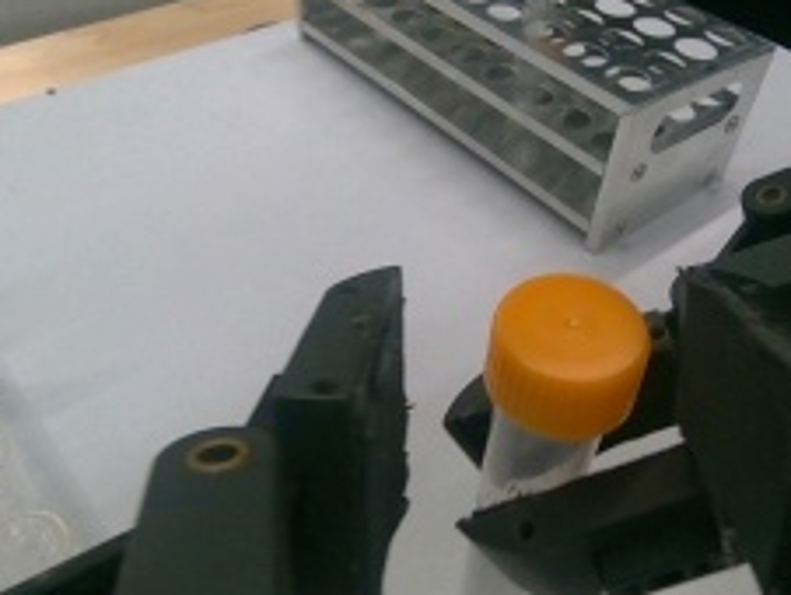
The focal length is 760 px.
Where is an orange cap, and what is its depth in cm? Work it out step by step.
Position in the image: (572, 341)
Opposite edges: (490, 331), (639, 381)
Size in the image = √((639 − 490)² + (381 − 331)²) = 157 px
Actual size ≈ 2.0 cm
Depth = focal length × actual size / size in the image = 760 × 2.0 / 157 = 9.7 cm
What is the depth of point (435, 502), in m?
0.248
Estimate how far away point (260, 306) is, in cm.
30.1
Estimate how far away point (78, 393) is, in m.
0.265
